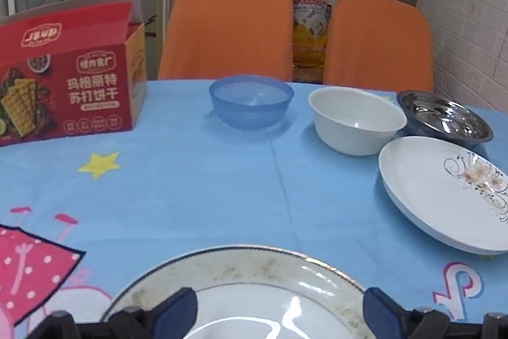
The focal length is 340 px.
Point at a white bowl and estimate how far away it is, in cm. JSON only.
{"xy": [352, 130], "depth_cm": 32.0}
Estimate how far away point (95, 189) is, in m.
0.269
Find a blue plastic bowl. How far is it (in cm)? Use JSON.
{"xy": [247, 112], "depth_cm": 33.7}
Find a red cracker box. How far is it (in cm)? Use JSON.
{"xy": [70, 71], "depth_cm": 28.0}
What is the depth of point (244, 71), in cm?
83.2
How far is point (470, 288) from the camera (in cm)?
24.1
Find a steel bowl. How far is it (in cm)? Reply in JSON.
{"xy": [433, 116], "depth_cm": 43.5}
